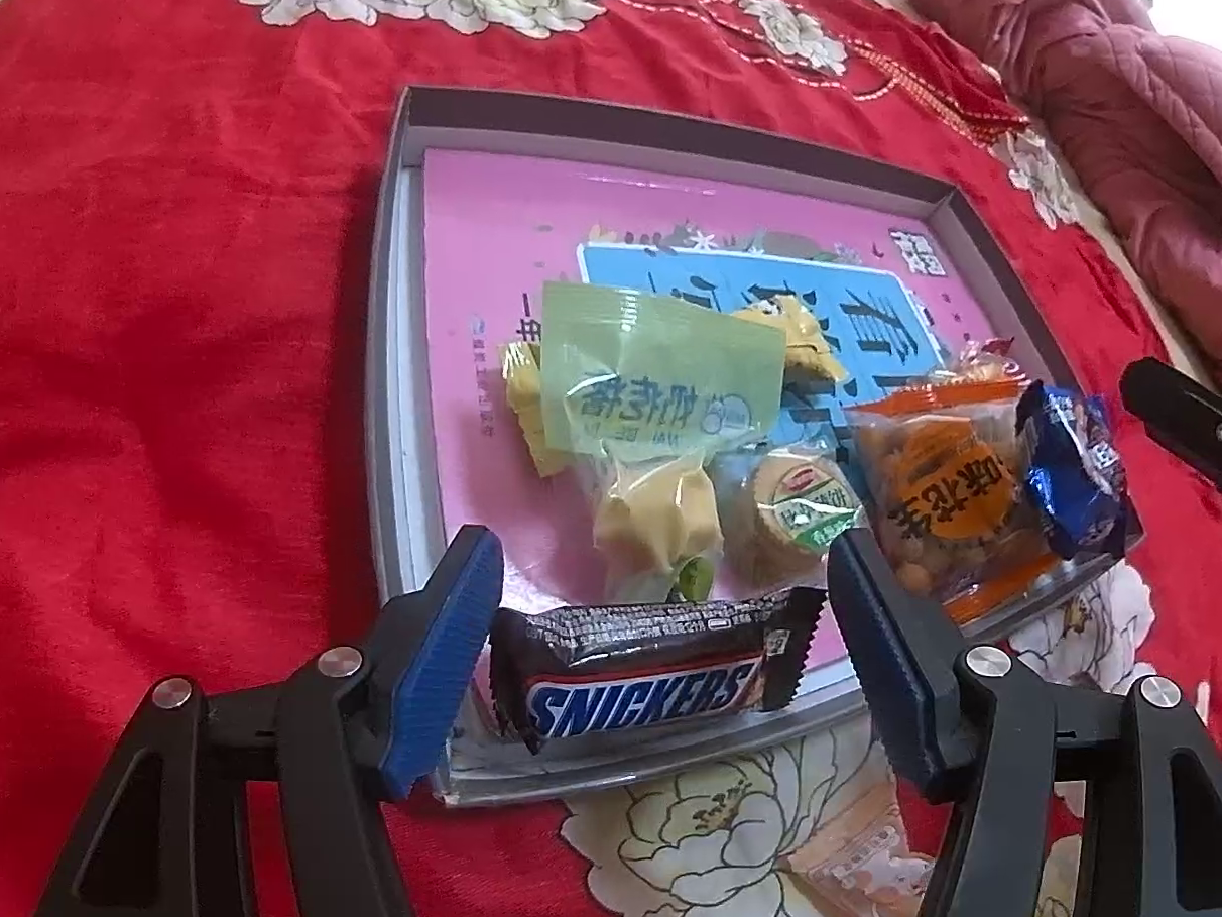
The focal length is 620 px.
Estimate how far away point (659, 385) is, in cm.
15.8
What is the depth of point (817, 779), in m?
0.146
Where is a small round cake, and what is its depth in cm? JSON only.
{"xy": [790, 507], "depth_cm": 16.8}
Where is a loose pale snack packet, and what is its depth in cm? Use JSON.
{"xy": [861, 866], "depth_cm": 13.1}
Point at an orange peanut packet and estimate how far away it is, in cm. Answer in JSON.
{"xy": [952, 492], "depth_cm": 18.6}
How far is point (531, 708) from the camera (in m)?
0.112
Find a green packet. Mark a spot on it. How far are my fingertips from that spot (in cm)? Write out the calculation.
Where the fingertips would meet: at (670, 538), depth ≈ 13.1 cm
Green packet: at (654, 381), depth ≈ 15.7 cm
Forward = object depth - fingertip depth = 15.7 - 13.1 = 2.6 cm
Right of the fingertips ≈ -0.4 cm
Down from the fingertips ≈ -3.3 cm
Straight-line distance = √(forward² + right² + down²) = √(2.6² + (-0.4)² + (-3.3)²) = 4.2 cm
